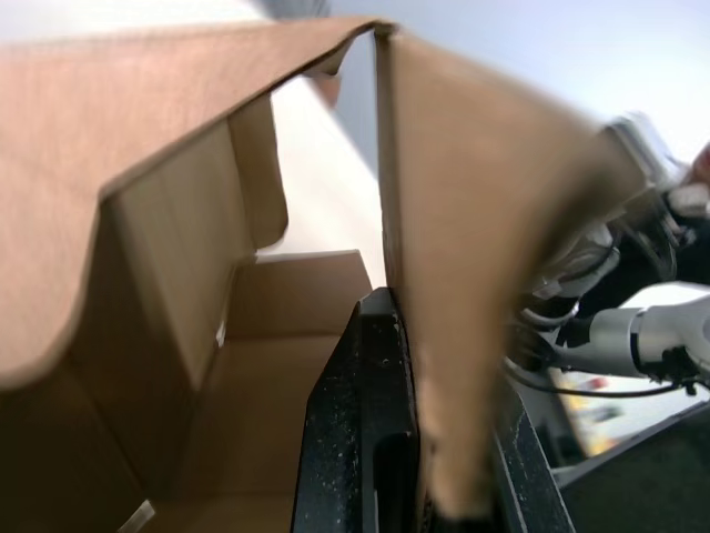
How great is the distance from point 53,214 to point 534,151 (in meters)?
0.074

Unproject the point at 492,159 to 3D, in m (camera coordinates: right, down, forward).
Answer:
(0.021, -0.016, 0.066)

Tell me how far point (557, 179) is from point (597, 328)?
0.367m

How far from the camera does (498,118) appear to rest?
0.221 feet

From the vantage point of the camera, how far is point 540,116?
0.067 m

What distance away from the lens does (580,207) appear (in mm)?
66

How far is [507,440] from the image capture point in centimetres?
6.1

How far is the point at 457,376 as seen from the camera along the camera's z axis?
6.0cm

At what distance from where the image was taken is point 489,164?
0.066 m

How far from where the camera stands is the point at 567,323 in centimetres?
39.4

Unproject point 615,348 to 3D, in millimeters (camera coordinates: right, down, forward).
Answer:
(218, 69, 365)

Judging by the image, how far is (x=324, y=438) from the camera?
59mm

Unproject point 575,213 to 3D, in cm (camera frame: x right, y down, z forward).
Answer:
(3.3, -0.8, 6.6)

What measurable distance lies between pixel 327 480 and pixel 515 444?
0.027m

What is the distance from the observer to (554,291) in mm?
375
